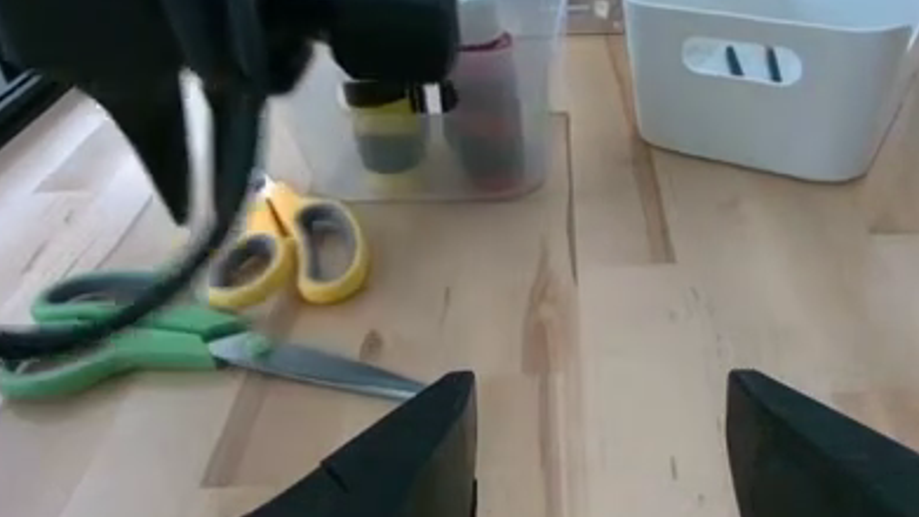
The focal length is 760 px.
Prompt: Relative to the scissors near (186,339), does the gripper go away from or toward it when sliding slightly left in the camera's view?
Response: Toward.

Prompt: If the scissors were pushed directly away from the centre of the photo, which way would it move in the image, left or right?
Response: Left.

